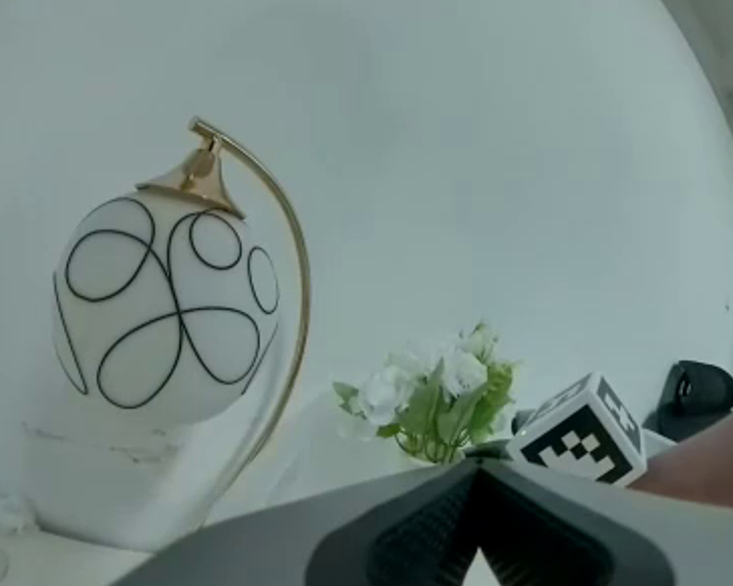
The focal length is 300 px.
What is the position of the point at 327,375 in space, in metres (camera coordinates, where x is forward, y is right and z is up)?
(0.318, -0.042, -0.084)

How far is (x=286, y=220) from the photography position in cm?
28.2

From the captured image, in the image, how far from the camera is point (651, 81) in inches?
19.71

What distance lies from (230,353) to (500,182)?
37.8cm

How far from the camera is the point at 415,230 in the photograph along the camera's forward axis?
1.140 ft

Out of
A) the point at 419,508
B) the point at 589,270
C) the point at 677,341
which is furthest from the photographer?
the point at 677,341

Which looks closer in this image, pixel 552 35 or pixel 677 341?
pixel 552 35

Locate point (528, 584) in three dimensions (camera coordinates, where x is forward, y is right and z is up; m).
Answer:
(0.058, 0.040, -0.087)

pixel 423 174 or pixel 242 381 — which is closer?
pixel 242 381

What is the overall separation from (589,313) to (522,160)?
296mm

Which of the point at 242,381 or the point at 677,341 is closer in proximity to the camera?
the point at 242,381

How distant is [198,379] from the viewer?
141 millimetres

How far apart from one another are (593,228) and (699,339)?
83.1cm

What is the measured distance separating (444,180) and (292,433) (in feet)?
1.08

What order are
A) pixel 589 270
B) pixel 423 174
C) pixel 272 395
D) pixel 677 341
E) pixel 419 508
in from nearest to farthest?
pixel 419 508 < pixel 272 395 < pixel 423 174 < pixel 589 270 < pixel 677 341

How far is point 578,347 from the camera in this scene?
43.4cm

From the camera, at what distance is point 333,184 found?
12.66 inches

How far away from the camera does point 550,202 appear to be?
0.40 metres

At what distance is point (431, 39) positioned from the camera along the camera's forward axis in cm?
34.2

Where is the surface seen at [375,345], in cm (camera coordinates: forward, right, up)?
(33.3, 0.9, -5.7)

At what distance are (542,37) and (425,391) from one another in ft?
2.02

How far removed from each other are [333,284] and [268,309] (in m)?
0.15

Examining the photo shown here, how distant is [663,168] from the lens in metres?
0.52
